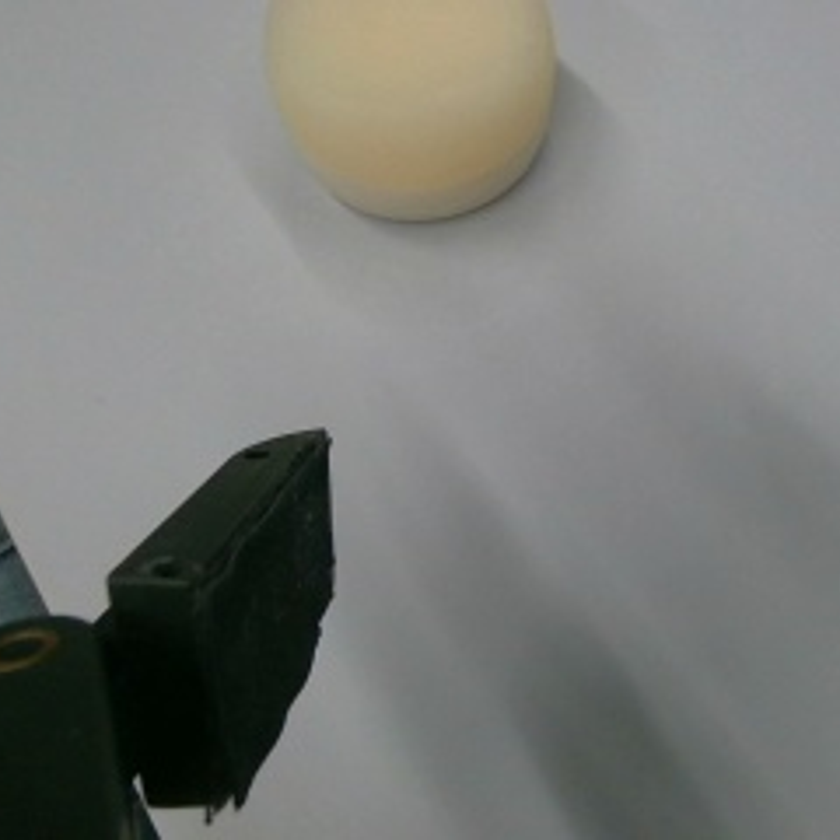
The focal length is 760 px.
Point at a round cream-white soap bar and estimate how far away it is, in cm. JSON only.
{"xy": [411, 78], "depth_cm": 15.4}
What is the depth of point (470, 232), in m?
0.18
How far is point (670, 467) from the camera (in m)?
0.16
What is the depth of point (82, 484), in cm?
16.2
